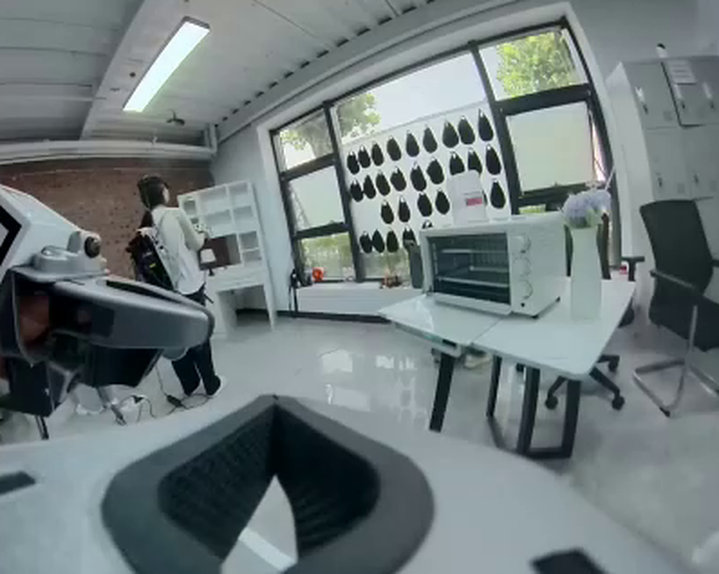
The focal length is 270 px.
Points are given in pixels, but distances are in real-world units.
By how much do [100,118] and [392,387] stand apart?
3.947 metres

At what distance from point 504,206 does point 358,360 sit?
1.936 metres

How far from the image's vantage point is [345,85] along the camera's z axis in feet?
8.556

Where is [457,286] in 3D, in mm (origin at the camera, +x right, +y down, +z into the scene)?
(362, -1, 1025)

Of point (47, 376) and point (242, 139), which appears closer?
point (47, 376)

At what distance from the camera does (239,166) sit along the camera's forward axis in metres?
3.401

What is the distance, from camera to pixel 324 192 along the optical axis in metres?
3.370

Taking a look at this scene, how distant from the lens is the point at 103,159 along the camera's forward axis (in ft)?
7.126

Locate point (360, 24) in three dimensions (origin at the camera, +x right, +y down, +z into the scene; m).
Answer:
(0.171, -2.434, 1.967)

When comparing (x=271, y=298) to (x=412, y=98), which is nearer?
(x=412, y=98)

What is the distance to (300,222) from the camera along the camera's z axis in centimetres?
366.2

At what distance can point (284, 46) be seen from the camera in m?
2.011

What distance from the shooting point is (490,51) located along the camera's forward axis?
6.855ft

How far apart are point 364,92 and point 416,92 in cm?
59.9

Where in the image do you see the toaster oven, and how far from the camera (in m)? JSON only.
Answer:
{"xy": [494, 264], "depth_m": 0.866}

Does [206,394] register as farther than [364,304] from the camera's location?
No

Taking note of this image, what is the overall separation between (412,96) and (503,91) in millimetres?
898

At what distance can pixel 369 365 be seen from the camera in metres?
2.262
